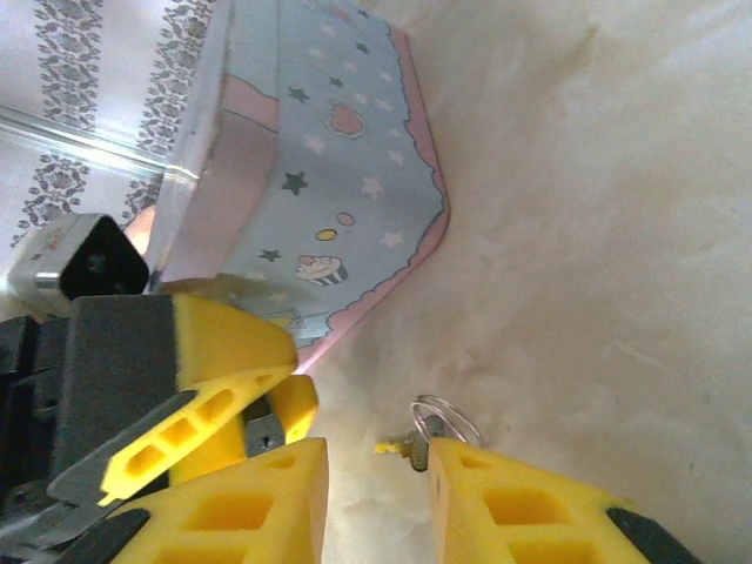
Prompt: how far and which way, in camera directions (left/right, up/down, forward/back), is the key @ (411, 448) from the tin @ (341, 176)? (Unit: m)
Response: 0.020 meters to the right, 0.079 meters down, 0.010 meters forward

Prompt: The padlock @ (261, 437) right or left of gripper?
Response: left

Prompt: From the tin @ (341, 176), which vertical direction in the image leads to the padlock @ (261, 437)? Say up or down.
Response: down

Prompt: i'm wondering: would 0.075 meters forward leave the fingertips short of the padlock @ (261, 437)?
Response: no

